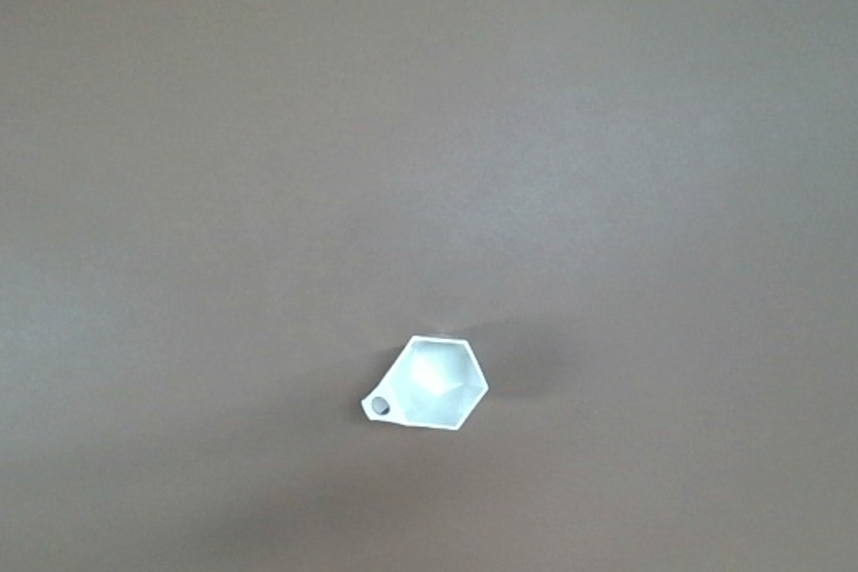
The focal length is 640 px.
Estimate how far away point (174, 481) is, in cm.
66.4
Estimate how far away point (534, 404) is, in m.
0.634
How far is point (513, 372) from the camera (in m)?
0.630
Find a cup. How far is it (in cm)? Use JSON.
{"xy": [435, 386], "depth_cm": 61.0}
